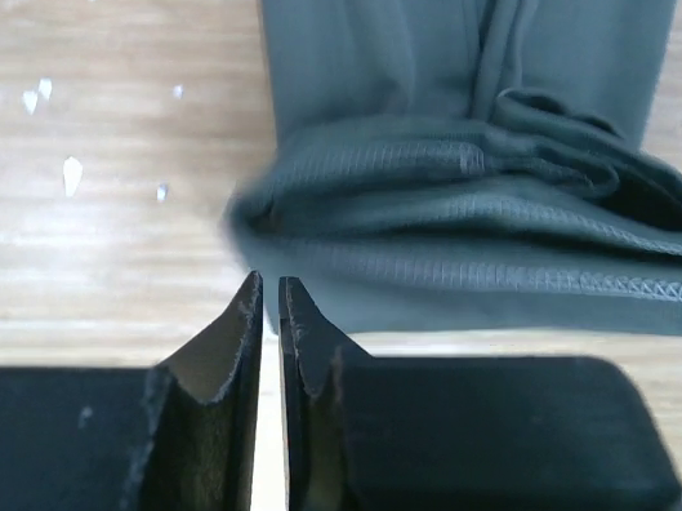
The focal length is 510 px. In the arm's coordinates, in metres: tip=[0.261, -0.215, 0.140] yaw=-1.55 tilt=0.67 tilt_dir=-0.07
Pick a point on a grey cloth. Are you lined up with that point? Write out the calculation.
Grey cloth: at (459, 182)
Spot straight below the gripper: (259, 215)
Offset right in the image ≈ 0.099 m
Offset up in the image ≈ 0.016 m
Image right, in the arm's axes = (cos(yaw), sin(yaw)) = (cos(-1.55), sin(-1.55)) = (0.021, -1.000)
Image up, in the arm's axes = (-sin(yaw), cos(yaw)) = (1.000, 0.021)
Move = offset right · image right + offset up · image up = 0.099 · (0.021, -1.000) + 0.016 · (1.000, 0.021) = (0.018, -0.099) m
Target = tip + move = (0.261, -0.215) + (0.018, -0.099) = (0.279, -0.314) m
Length of the move = √(0.018² + (-0.099)²) = 0.101 m
Lined up (within 0.02 m)? 0.101 ≥ 0.02, so no
